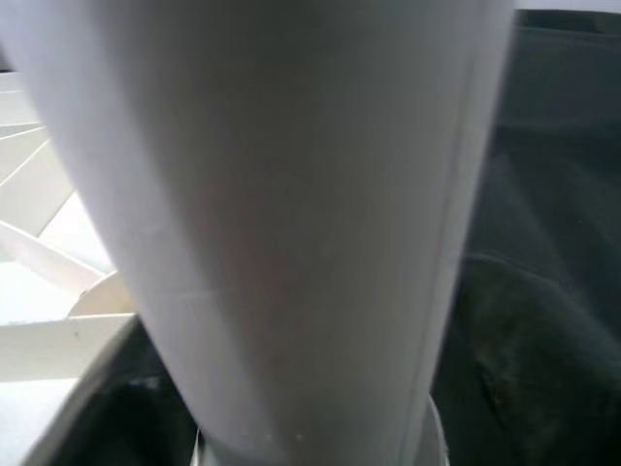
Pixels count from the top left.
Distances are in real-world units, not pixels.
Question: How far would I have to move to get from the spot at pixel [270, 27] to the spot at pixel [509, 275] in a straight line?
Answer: 56 mm

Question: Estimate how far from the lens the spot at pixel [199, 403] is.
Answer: 61 mm

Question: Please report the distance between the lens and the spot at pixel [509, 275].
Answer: 67 mm

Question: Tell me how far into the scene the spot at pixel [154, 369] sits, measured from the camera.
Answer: 59 mm

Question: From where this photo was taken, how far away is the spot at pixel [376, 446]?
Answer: 64 mm

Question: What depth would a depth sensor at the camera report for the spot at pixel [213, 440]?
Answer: 63 mm

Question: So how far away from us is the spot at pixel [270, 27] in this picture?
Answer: 36 mm

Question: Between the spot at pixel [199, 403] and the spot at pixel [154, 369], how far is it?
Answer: 9 mm

